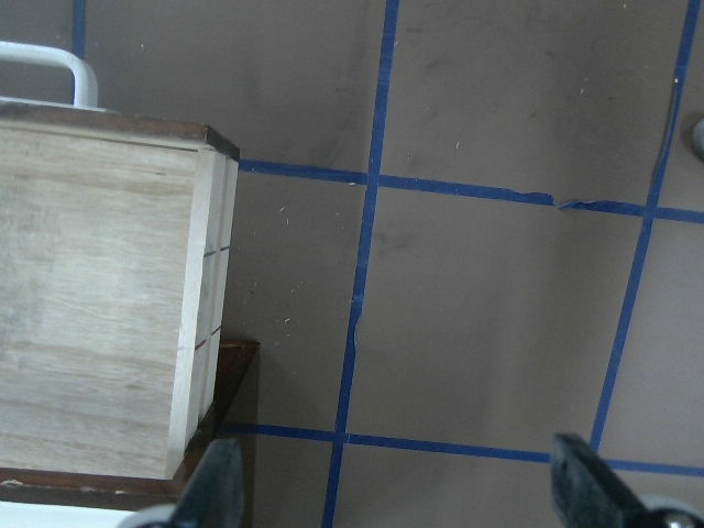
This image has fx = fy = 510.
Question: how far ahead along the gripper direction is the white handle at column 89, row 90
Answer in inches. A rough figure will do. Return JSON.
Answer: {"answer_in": 10}

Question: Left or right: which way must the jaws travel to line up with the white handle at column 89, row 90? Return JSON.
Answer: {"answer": "left"}

